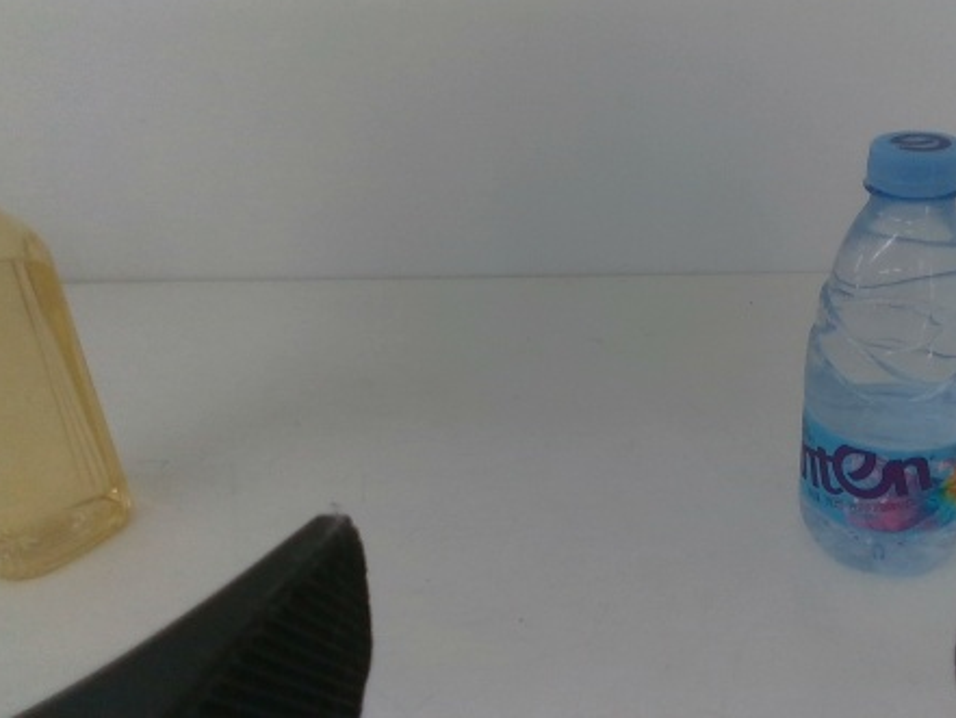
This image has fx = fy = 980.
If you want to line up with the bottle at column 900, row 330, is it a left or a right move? right
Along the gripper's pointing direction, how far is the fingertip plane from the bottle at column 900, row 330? approx. 0.21 m
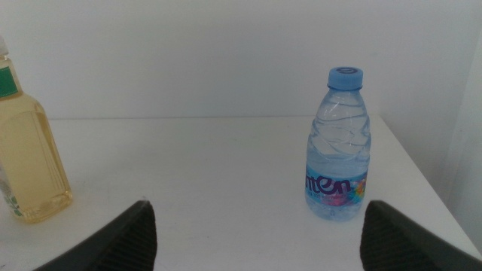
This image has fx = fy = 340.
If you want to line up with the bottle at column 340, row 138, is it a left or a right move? right
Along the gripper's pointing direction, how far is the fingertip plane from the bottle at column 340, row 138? approx. 0.21 m
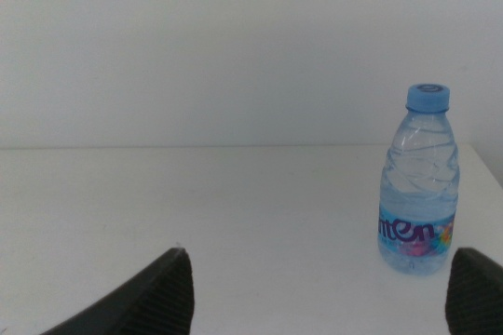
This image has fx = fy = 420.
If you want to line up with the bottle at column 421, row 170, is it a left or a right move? right
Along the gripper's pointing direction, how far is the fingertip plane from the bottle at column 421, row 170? approx. 0.21 m
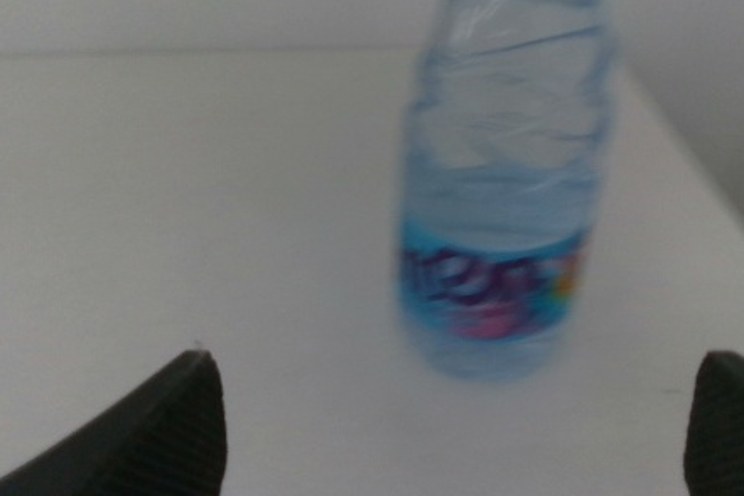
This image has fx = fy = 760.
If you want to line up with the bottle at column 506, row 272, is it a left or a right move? right
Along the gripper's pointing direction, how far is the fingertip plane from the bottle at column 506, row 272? approx. 0.11 m
